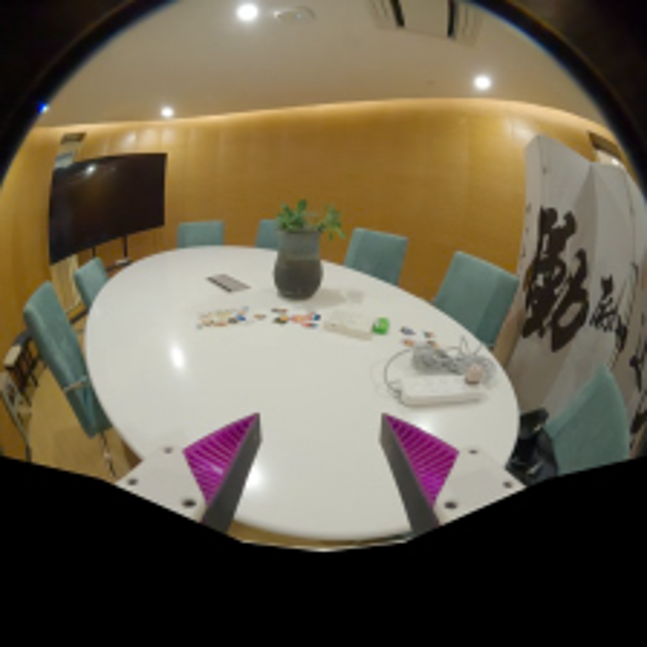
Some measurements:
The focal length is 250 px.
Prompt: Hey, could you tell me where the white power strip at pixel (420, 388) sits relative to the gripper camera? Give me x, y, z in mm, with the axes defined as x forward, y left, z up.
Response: (535, -220, -150)

